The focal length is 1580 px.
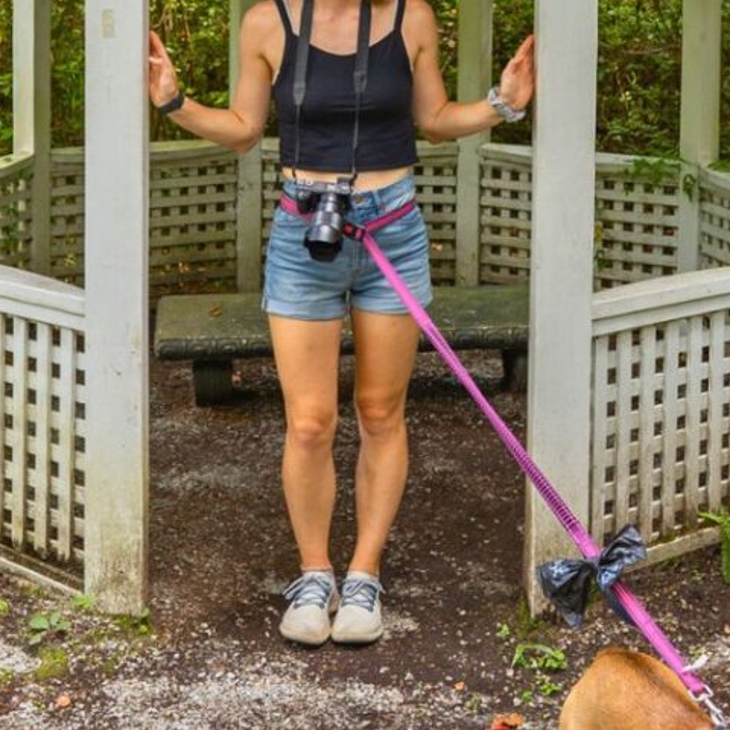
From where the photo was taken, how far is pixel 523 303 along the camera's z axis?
722 cm

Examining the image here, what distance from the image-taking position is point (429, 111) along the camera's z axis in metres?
4.65

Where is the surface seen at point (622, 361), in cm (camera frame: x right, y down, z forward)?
(83, -1, 512)

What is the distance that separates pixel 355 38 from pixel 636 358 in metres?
1.49

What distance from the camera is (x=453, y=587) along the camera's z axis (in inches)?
207

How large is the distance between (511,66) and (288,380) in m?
1.14

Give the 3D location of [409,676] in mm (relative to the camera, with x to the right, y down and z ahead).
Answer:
(128, 896, 4614)

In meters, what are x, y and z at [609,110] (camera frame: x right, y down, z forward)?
(1.52, -1.59, 9.85)

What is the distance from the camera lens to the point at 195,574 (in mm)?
5359

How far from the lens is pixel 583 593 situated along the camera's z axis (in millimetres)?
3344

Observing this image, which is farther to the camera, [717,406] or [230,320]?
[230,320]

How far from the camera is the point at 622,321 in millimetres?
5060

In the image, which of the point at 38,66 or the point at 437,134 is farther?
the point at 38,66

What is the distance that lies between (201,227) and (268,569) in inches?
144

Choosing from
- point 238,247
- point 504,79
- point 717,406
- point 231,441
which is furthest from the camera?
point 238,247

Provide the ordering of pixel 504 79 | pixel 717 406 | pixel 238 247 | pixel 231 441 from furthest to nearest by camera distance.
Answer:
pixel 238 247 > pixel 231 441 > pixel 717 406 > pixel 504 79

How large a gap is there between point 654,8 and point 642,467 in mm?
5173

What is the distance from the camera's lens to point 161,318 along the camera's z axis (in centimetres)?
701

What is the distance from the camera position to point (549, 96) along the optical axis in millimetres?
4748

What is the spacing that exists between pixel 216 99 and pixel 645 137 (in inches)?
104

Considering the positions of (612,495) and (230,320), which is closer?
(612,495)

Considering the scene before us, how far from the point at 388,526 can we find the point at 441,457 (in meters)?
1.79

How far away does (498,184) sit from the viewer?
8661 millimetres
